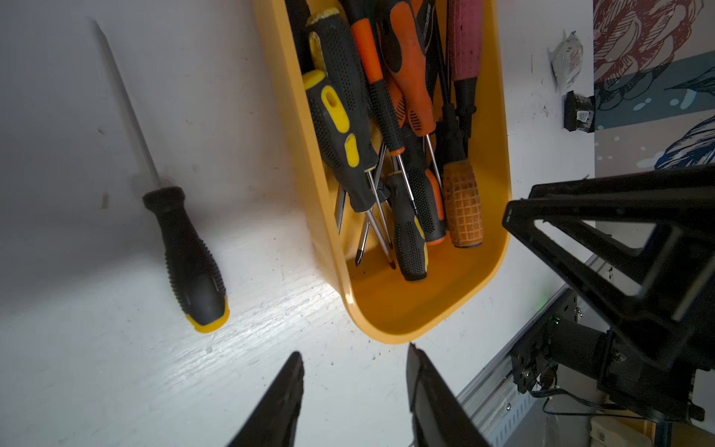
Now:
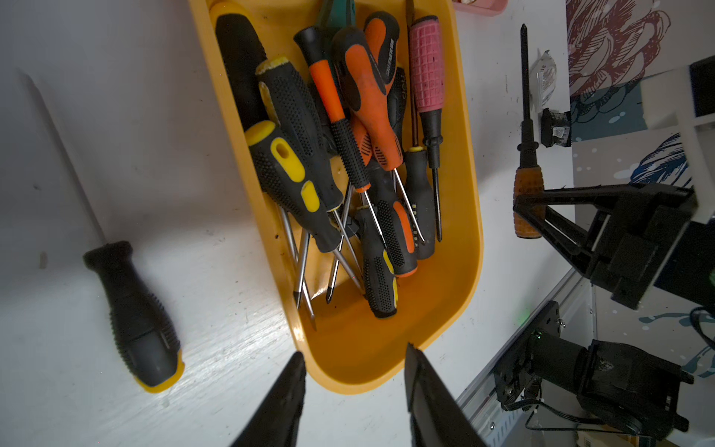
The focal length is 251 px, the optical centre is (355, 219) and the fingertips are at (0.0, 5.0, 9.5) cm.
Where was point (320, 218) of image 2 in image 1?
[358, 176]
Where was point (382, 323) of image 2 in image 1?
[412, 286]
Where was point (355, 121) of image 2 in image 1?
[392, 84]
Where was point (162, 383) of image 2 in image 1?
[211, 323]
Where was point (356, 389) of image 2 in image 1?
[394, 339]
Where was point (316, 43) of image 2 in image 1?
[359, 1]
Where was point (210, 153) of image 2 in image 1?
[254, 111]
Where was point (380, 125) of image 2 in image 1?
[418, 87]
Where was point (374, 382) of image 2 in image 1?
[408, 334]
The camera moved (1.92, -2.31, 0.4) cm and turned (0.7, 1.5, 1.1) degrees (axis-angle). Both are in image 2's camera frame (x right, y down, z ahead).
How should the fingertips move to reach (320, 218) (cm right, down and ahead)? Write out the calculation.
Match in image 1: (358, 176)
Lens distortion: small
Corrected for the turn = (358, 176) rotated by (-0.7, -1.5, -1.1) degrees = (351, 179)
Shift in y = 179 − 218 = -39 px
Pixels from centre = 179 − 219 = -40 px
Depth = (focal length × move down − pixels from centre × move ahead) ÷ shift = (251 × (-2.31) − (-40) × 0.4) ÷ (-39) = (-579.81 − (-16)) ÷ (-39) = -563.81 ÷ (-39) = 14.5 cm
Right of the camera = (x − centre x) × depth ÷ focal length = (320 − 355) × 14.5 ÷ 251 = -2.0 cm
Down from the camera = (y − centre y) × depth ÷ focal length = (218 − 219) × 14.5 ÷ 251 = -0.1 cm
Offset = (right, down, depth) − fingertips = (-2.0, -0.1, 14.5) − (0.0, 5.0, 9.5) = (-2.0, -5.1, 5.0) cm
Between the fingers? no
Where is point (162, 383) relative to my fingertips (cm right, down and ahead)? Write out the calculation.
Match in image 1: (211, 323)
Lens distortion: small
Corrected for the turn = (211, 323) rotated by (-0.7, -1.5, -1.1) degrees = (203, 331)
Shift in y = 331 − 383 = -52 px
Pixels from centre = 331 − 219 = 112 px
Depth = (focal length × move down − pixels from centre × move ahead) ÷ shift = (251 × (-2.31) − 112 × 0.4) ÷ (-52) = (-579.81 − 44.8) ÷ (-52) = -624.61 ÷ (-52) = 12.0 cm
Right of the camera ≈ -9.3 cm
Down from the camera ≈ 7.4 cm
Offset = (right, down, depth) − fingertips = (-9.3, 7.4, 12.0) − (0.0, 5.0, 9.5) = (-9.3, 2.4, 2.5) cm
Between the fingers? no
